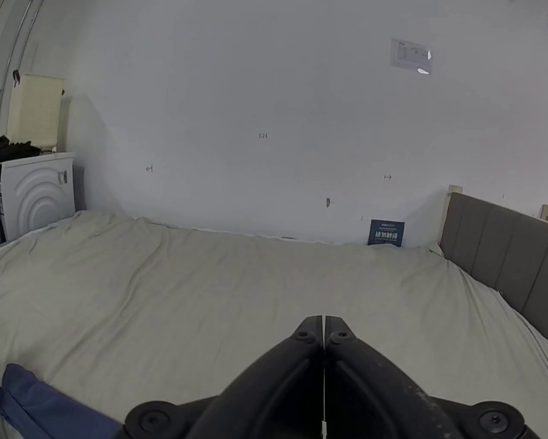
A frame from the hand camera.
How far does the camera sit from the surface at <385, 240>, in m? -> 1.133m
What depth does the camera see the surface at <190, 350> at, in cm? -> 43.9cm
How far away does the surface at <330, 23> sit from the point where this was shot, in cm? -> 91.9cm
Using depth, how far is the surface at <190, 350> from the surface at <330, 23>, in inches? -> 53.6in
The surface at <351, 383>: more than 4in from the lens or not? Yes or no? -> no
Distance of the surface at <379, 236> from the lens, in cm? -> 113.5cm
